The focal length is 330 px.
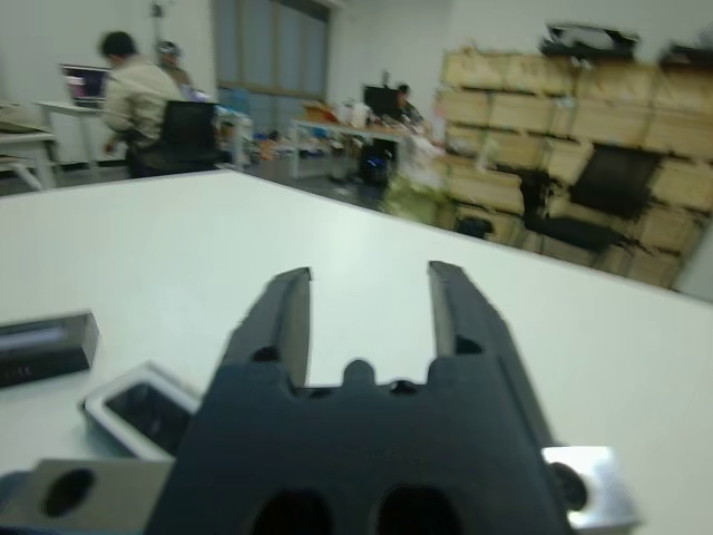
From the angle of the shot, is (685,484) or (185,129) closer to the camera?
(685,484)

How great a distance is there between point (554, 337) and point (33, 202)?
84.0 cm

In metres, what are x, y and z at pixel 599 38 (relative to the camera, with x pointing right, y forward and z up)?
(1.366, 1.899, 1.461)

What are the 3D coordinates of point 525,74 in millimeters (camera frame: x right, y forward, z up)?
(1071, 2242, 1448)

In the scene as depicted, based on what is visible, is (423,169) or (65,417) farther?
(423,169)

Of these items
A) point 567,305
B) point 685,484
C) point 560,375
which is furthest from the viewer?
point 567,305

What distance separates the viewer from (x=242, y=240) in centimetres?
50.2

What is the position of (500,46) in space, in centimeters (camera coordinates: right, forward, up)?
(97.7, 242.0, 177.0)

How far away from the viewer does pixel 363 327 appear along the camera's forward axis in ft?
1.109

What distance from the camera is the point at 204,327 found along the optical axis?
314 mm

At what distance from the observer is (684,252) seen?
203.3 centimetres

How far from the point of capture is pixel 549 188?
77.37 inches

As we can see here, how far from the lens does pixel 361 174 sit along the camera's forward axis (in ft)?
12.560

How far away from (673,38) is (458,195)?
60.33 inches

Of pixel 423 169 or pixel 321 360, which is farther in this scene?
pixel 423 169

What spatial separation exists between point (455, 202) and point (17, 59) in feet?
12.503

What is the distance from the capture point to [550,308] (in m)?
0.408

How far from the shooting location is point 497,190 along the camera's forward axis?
7.529 feet

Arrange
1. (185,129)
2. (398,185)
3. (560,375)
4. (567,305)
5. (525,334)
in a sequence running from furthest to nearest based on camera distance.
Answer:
(398,185) → (185,129) → (567,305) → (525,334) → (560,375)

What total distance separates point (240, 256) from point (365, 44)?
16.404 ft

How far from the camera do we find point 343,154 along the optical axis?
159.23 inches

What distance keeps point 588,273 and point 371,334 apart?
39.4 cm

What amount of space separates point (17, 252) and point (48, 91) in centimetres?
379.3
